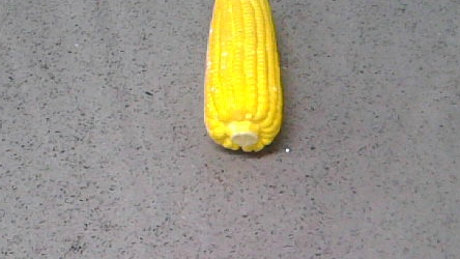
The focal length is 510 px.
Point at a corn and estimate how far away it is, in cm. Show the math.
Location: (242, 73)
Edges: (206, 59), (278, 59)
Apparent size = 278 - 206 = 72 px
Real size ≈ 4.8 cm
Distance = focal length * real size / apparent size = 510 * 4.8 / 72 = 34.0 cm
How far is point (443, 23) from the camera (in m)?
0.423
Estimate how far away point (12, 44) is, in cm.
40.8
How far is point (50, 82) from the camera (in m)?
0.384
